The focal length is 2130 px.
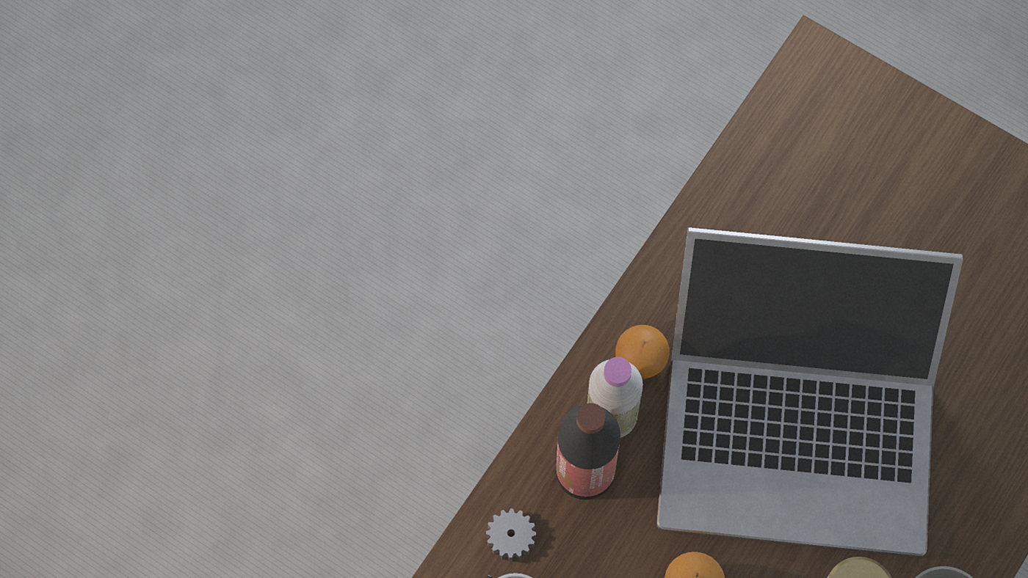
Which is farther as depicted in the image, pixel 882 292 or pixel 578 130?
pixel 578 130

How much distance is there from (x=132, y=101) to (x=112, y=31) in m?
0.129

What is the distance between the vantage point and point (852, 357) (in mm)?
2454

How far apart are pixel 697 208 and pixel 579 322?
2.163 feet

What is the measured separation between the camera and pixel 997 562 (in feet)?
7.902

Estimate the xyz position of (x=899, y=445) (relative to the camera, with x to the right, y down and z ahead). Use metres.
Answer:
(0.442, 0.180, 2.443)

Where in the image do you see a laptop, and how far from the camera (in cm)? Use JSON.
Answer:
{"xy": [804, 392], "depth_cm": 246.7}

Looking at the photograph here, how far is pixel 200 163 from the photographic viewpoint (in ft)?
10.782

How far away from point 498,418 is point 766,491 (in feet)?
2.560

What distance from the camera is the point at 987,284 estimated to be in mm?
2527

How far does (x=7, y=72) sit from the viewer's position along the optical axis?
10.967 ft

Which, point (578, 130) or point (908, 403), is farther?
point (578, 130)

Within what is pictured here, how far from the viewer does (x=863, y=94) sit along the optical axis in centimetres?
261.4

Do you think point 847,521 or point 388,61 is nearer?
point 847,521

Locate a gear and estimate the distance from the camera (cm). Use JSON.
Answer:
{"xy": [508, 542], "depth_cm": 240.1}

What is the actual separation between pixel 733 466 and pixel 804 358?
0.151m

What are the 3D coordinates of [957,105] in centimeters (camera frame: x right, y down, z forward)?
(54.2, -22.4, 260.9)

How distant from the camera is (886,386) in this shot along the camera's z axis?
2.469 meters

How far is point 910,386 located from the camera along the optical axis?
8.101 ft
